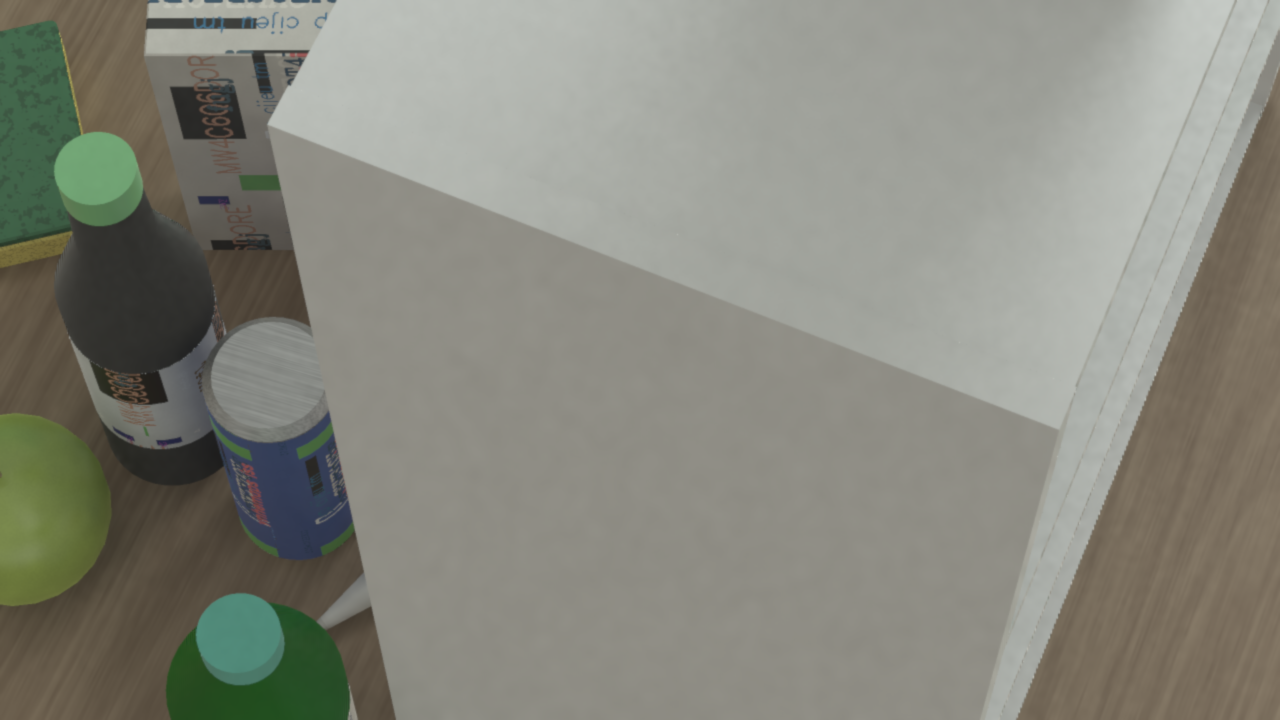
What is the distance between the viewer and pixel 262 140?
139.3cm

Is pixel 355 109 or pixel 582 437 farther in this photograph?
pixel 582 437

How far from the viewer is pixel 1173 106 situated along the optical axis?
856 mm

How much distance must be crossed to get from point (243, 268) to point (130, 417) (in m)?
0.127

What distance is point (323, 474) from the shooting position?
4.438ft

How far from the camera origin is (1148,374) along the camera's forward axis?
1.446 meters

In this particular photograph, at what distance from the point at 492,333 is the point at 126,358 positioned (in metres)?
0.439

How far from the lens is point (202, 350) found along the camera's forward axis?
1.347m

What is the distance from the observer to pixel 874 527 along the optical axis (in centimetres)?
92.1

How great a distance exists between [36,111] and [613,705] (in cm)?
47.4

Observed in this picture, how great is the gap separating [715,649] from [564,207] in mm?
256

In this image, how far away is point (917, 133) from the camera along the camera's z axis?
85.4 cm

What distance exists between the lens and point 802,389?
861mm

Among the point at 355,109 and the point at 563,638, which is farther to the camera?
the point at 563,638

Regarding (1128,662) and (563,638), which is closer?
(563,638)

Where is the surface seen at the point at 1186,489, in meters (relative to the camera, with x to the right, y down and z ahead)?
(0.230, 0.055, 1.438)

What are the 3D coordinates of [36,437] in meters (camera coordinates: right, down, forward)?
(-0.244, 0.031, 1.377)
